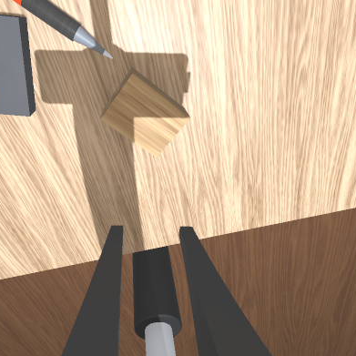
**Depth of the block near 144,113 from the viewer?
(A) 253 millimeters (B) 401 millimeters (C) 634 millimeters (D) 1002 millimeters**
A

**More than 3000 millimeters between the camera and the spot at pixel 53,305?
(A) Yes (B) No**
B

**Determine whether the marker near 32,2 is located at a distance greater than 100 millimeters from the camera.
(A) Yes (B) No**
A

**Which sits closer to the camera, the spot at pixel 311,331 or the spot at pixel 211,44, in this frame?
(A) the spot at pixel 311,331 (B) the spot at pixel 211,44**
B

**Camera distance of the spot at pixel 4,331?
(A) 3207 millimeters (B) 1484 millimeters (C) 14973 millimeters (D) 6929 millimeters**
B

